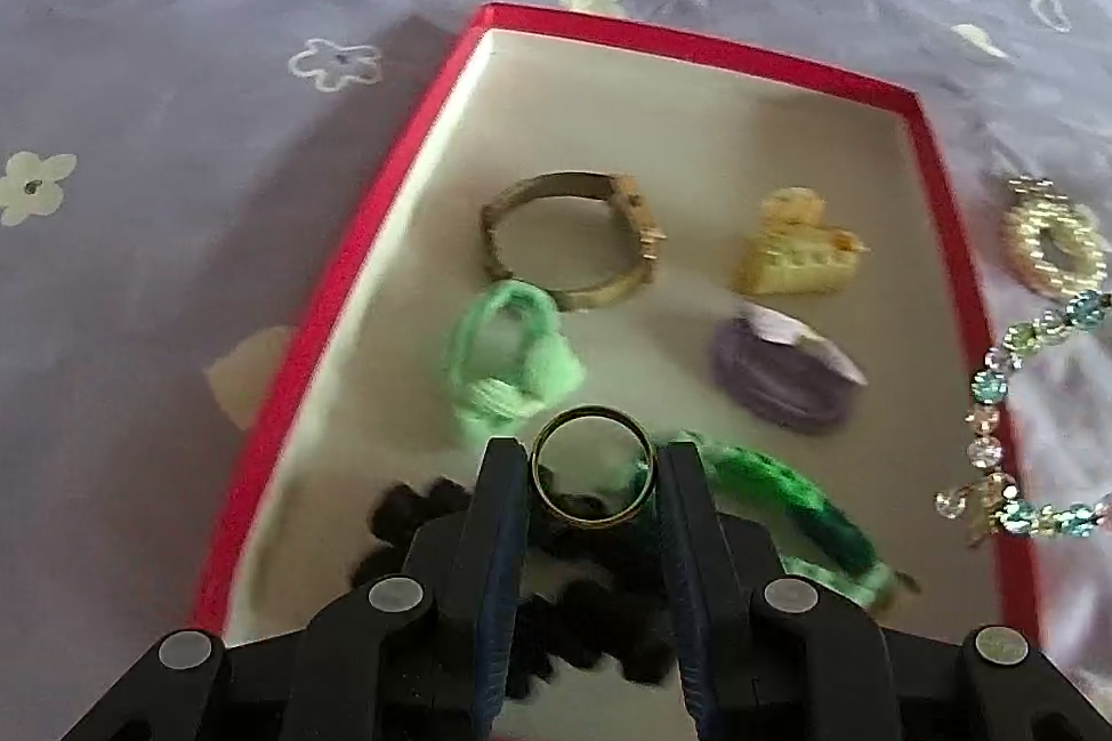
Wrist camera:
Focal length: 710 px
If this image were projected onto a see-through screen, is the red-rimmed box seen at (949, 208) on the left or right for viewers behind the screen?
left

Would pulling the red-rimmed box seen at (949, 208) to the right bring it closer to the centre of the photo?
no

